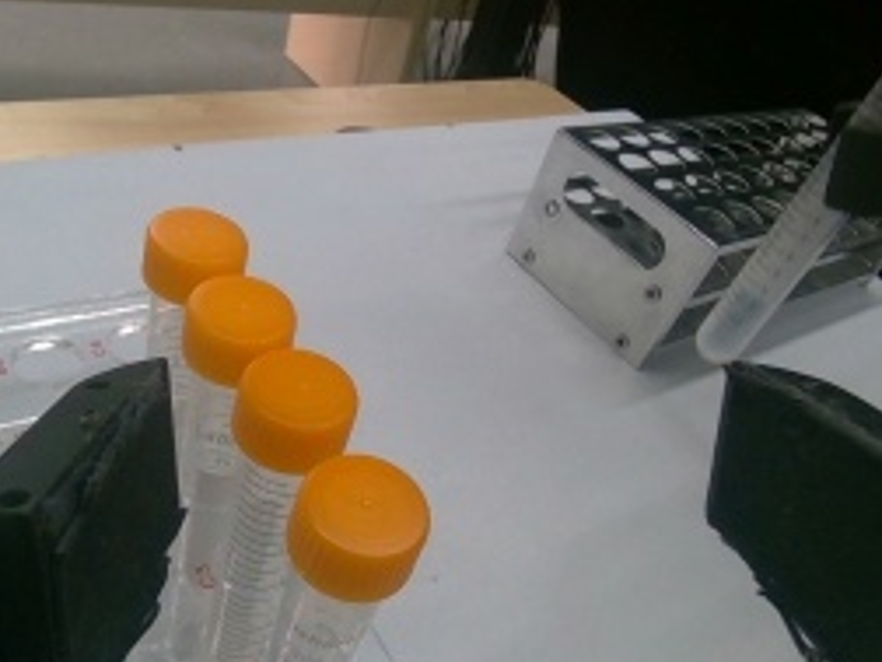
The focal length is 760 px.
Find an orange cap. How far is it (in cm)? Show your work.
Location: (358, 516)
Opposite edges: (327, 594), (386, 463)
Span in the image = √((386 − 327)² + (594 − 463)²) = 144 px
Actual span ≈ 2.2 cm
Distance from the camera = focal length × actual span / span in the image = 760 × 2.2 / 144 = 11.6 cm
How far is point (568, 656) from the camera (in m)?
0.245
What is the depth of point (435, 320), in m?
0.359
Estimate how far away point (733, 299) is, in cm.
23.6
